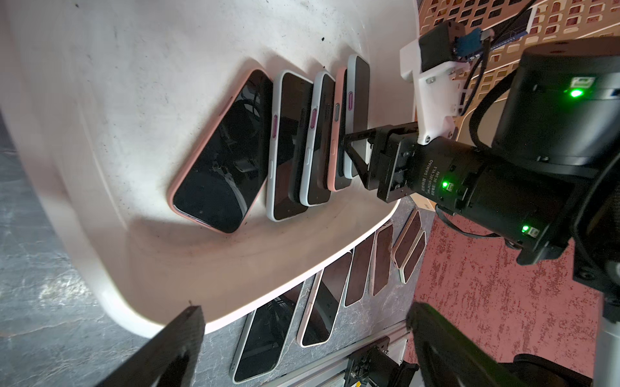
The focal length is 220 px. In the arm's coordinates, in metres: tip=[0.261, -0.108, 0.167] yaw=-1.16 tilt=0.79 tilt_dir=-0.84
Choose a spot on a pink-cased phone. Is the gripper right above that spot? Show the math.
Pink-cased phone: at (210, 131)
Where the gripper would land: (197, 223)
Error right in the picture ≈ 0.020 m
Error up in the picture ≈ 0.076 m
Picture right, in the arm's axes = (cos(yaw), sin(yaw)) = (cos(-1.16), sin(-1.16)) = (0.399, -0.917)
Picture up, in the arm's axes = (-sin(yaw), cos(yaw)) = (0.917, 0.399)
Move = error right · picture right + error up · picture up = 0.020 · (0.399, -0.917) + 0.076 · (0.917, 0.399) = (0.078, 0.012) m
Goal = tip + move = (0.261, -0.108) + (0.078, 0.012) = (0.339, -0.096) m
Distance to move = √(0.078² + 0.012²) = 0.079 m
Lined up (within 0.02 m)? 0.079 ≥ 0.02, so no
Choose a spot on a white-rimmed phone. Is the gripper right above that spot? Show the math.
White-rimmed phone: at (315, 194)
Where the gripper would land: (197, 223)
Error right in the picture ≈ 0.134 m
Error up in the picture ≈ 0.005 m
Picture right, in the arm's axes = (cos(yaw), sin(yaw)) = (cos(-1.16), sin(-1.16)) = (0.399, -0.917)
Picture up, in the arm's axes = (-sin(yaw), cos(yaw)) = (0.917, 0.399)
Move = error right · picture right + error up · picture up = 0.134 · (0.399, -0.917) + 0.005 · (0.917, 0.399) = (0.058, -0.121) m
Goal = tip + move = (0.261, -0.108) + (0.058, -0.121) = (0.319, -0.229) m
Distance to move = √(0.058² + (-0.121)²) = 0.134 m
Lined up (within 0.02 m)? 0.134 ≥ 0.02, so no
